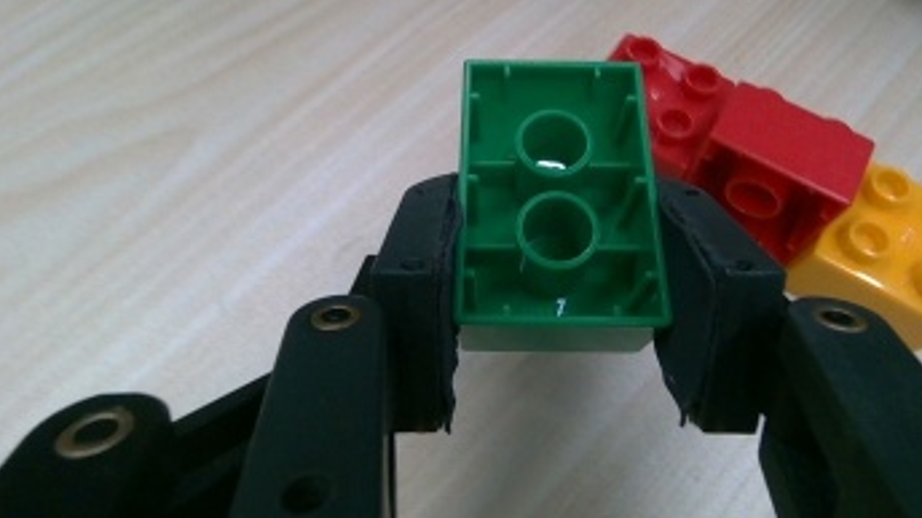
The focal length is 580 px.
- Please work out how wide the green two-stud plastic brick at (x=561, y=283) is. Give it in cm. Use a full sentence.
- From the image, the width of the green two-stud plastic brick at (x=561, y=283) is estimated at 3.1 centimetres.
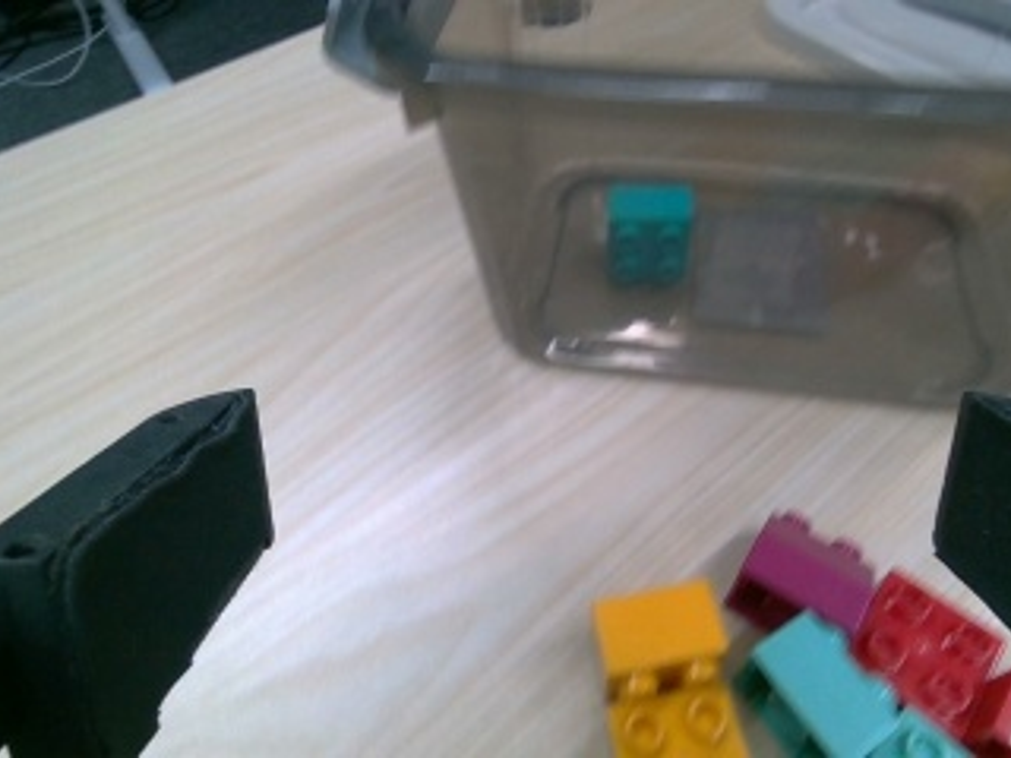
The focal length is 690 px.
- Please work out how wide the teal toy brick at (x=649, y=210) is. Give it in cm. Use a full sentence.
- From the image, the width of the teal toy brick at (x=649, y=210) is estimated at 2.2 centimetres.
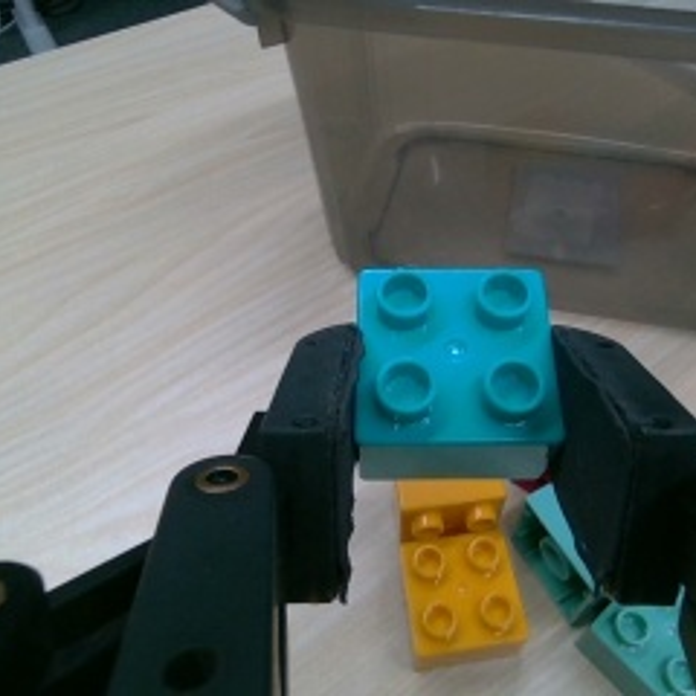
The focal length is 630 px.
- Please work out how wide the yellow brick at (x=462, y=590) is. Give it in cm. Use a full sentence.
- From the image, the width of the yellow brick at (x=462, y=590) is estimated at 3.1 centimetres.
